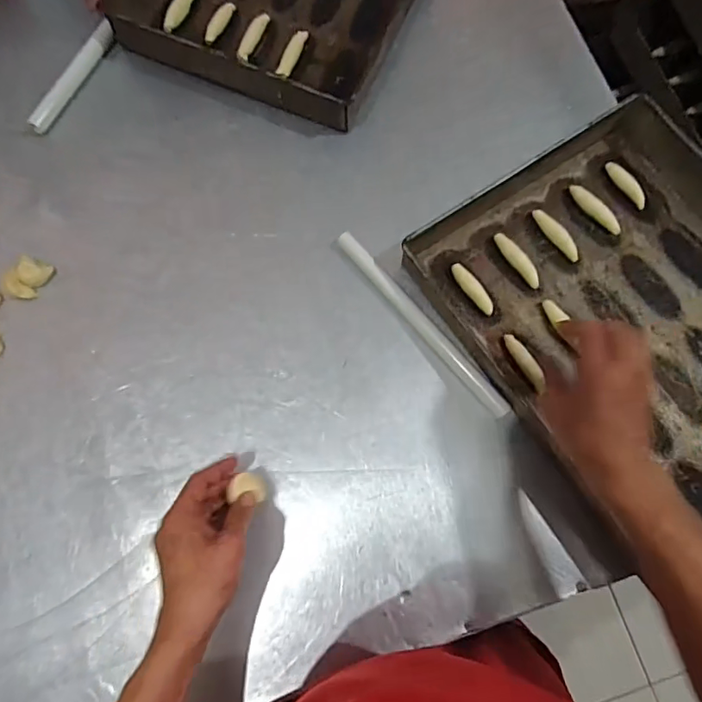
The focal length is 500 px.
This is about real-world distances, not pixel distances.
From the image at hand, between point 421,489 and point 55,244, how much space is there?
0.533m

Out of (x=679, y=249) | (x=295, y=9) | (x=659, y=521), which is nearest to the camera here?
(x=659, y=521)

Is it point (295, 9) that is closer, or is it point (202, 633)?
point (202, 633)

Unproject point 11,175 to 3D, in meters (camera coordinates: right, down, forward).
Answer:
(-0.444, -0.229, 0.657)

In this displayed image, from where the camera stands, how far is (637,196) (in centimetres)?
62.1

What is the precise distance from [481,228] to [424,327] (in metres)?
0.147

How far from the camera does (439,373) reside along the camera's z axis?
1.905ft

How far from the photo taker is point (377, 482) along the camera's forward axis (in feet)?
1.808

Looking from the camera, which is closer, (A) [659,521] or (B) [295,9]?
(A) [659,521]

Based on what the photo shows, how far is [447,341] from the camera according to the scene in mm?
590

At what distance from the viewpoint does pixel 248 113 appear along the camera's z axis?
66.6 centimetres

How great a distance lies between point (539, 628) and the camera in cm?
132.2

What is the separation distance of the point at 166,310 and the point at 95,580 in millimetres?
303

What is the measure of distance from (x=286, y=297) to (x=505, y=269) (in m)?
0.270

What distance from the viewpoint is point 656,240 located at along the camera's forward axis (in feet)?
2.030

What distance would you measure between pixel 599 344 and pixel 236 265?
413 mm

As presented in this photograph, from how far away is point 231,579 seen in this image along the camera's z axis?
425 mm

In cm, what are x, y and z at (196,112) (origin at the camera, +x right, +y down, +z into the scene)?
(-20.5, -31.6, 66.7)

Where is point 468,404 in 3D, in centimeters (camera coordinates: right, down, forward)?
(13.3, 6.1, 57.0)

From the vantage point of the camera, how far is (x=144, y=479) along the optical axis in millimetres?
553

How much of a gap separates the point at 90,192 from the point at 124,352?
221 mm

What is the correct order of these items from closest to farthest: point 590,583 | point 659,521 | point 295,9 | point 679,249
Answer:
1. point 659,521
2. point 590,583
3. point 679,249
4. point 295,9

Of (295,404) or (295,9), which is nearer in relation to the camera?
(295,404)
